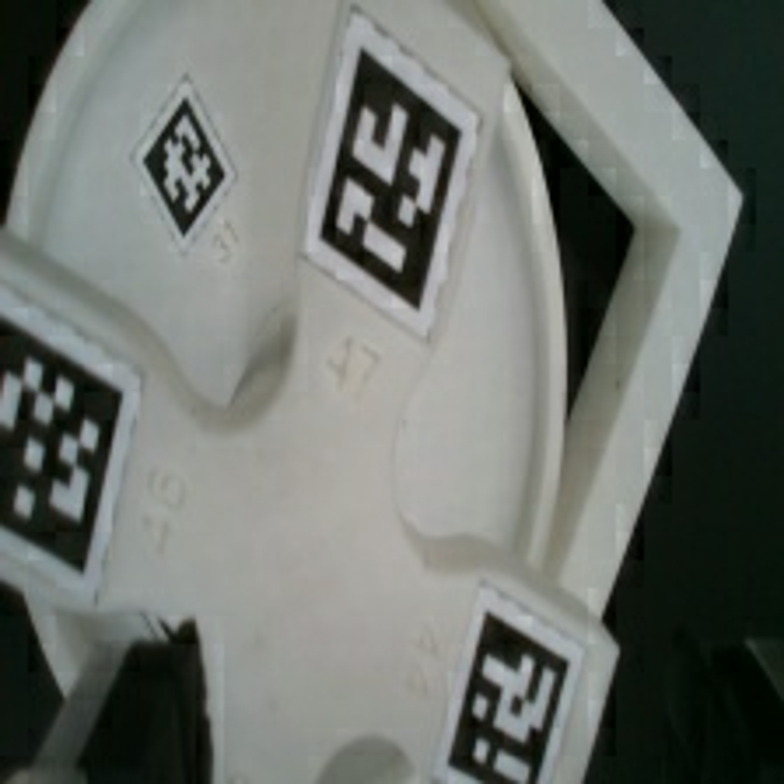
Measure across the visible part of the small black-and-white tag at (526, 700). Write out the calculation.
Actual size ~ 2.5 cm
Opposite edges: (455, 682), (567, 711)
Apparent size = sqrt((567 - 455)**2 + (711 - 682)**2) = 116 px
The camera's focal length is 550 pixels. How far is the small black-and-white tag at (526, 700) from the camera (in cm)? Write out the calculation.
Distance = focal length * actual size / apparent size = 550 * 2.5 / 116 = 11.9 cm
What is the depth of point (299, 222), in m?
0.096
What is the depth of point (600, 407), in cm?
21.9
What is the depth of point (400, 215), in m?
0.099
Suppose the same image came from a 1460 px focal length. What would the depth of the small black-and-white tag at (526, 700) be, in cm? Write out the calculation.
Distance = focal length * actual size / apparent size = 1460 * 2.5 / 116 = 31.5 cm
